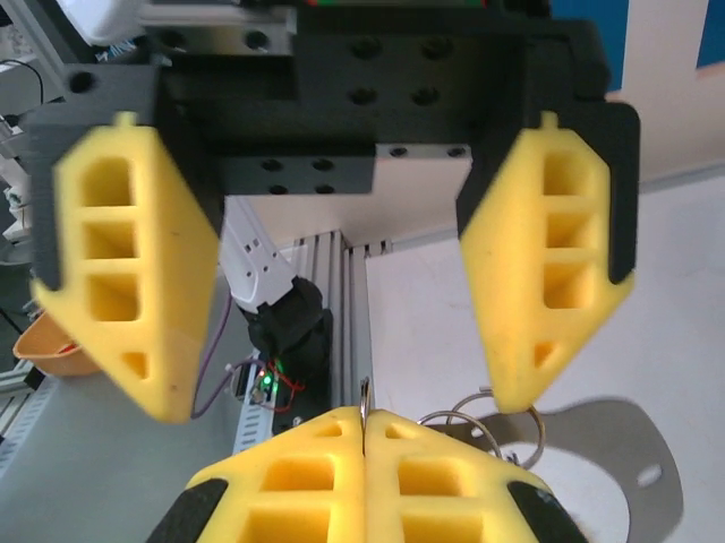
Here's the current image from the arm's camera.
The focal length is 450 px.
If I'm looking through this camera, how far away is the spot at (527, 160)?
Depth: 3.8 in.
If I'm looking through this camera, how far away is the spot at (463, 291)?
Depth: 24.5 in.
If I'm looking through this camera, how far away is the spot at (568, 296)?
Depth: 4.0 in.
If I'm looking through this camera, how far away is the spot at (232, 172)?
Depth: 5.6 in.
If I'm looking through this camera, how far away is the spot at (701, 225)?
Depth: 23.6 in.
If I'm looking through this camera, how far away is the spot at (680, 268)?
Depth: 21.8 in.
